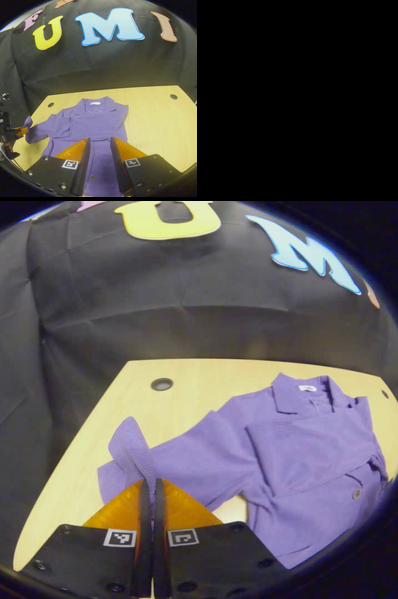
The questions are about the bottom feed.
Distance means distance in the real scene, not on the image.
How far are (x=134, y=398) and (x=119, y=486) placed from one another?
252mm

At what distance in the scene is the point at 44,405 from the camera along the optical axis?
593 mm

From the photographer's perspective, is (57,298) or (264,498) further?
(57,298)

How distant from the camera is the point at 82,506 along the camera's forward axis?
0.179m

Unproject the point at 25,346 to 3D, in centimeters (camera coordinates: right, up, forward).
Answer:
(-71.6, 28.6, 44.6)

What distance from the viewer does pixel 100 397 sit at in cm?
76.0

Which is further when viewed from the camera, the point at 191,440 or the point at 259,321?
the point at 259,321

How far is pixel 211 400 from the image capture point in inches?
15.11

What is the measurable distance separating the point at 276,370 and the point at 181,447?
0.391m

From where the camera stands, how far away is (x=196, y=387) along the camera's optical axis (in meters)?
0.422

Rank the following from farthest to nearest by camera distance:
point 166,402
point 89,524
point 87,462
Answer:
point 166,402 > point 87,462 > point 89,524

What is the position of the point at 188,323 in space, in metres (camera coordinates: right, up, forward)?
(-0.020, 0.266, 0.499)

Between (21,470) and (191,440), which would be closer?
(191,440)

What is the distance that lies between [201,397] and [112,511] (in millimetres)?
330

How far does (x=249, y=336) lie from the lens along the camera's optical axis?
0.505 metres

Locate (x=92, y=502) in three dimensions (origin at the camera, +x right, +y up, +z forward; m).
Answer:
(-0.147, -0.179, 0.187)

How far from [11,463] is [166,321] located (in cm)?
86.8

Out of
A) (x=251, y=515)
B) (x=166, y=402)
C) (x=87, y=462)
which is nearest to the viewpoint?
(x=251, y=515)

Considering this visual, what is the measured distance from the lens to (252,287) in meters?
0.403

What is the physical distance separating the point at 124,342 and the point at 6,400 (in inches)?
22.12

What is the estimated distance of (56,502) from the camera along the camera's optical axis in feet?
0.557

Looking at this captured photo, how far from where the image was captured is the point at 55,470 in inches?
8.80

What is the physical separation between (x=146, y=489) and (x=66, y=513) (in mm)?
205
